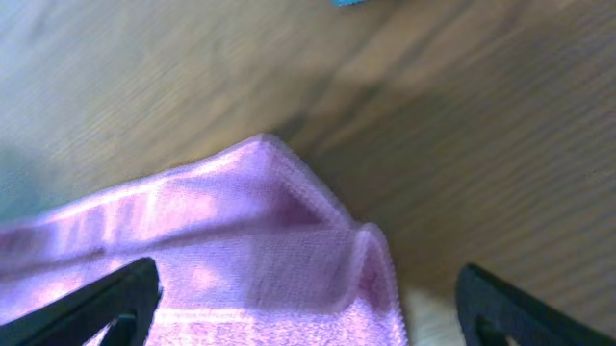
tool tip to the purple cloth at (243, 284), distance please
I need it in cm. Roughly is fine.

7

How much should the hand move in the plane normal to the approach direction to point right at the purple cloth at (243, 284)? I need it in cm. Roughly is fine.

3 to the left and 4 down

